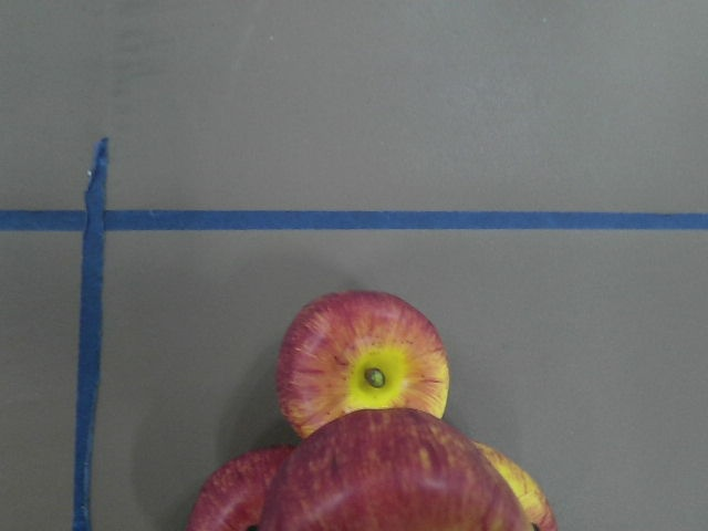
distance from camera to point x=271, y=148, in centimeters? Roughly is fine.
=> 26 centimeters
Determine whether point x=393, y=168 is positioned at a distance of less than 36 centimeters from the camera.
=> Yep
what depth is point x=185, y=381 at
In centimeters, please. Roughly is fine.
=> 24 centimeters
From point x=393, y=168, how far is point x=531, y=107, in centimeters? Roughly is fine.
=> 9 centimeters
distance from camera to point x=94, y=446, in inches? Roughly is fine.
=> 9 inches
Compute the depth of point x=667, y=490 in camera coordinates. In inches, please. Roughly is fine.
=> 11 inches
